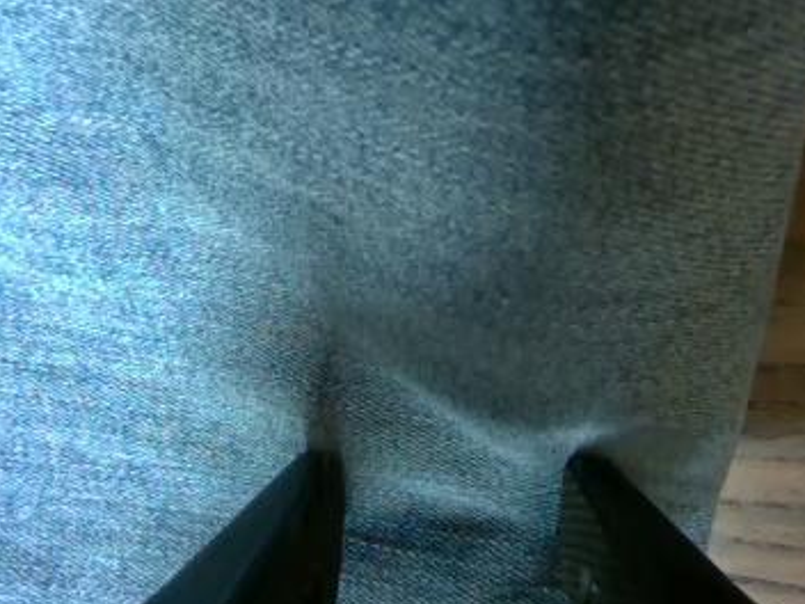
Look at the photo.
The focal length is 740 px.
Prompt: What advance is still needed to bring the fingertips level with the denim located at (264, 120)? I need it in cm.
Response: 0.6

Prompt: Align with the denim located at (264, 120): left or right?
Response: left

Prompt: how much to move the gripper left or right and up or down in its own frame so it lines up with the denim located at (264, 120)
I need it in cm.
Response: left: 2.0 and up: 4.8

